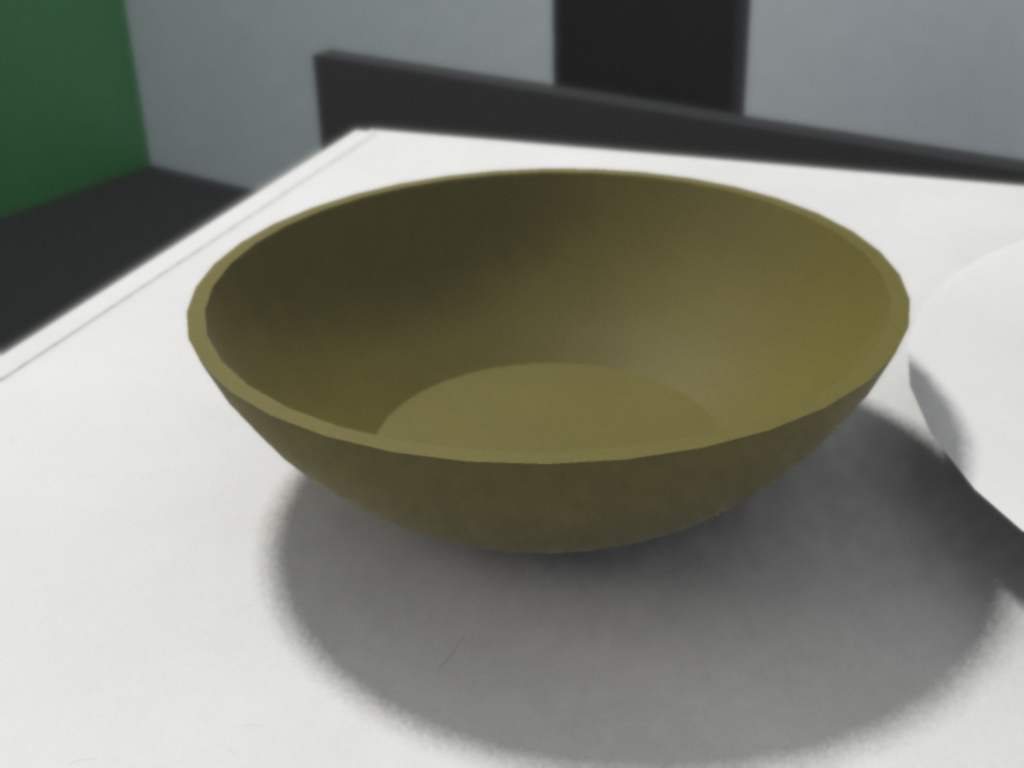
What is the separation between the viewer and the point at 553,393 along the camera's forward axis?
0.25 metres

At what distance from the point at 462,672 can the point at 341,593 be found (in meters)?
0.03

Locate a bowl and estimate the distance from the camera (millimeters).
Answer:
(548, 349), 266 millimeters

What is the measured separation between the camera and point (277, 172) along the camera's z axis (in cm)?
380.6

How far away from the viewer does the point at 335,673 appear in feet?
0.62

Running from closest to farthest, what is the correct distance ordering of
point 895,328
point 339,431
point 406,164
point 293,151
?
point 339,431 → point 895,328 → point 406,164 → point 293,151

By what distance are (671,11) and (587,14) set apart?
0.13 meters

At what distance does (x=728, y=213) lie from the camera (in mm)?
259

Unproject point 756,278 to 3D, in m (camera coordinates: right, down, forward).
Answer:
(0.047, -0.020, 0.253)

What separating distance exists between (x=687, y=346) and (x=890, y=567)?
67mm

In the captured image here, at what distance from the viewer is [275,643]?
195 mm

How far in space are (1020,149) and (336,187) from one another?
2417mm

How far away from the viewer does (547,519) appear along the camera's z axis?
181 millimetres

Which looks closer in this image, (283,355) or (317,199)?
(283,355)

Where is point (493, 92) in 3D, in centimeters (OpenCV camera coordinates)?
(-1.2, -19.7, 88.0)

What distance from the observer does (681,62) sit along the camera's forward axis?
1742mm

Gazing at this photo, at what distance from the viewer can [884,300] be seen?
0.21 metres

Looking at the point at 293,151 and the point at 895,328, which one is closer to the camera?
the point at 895,328
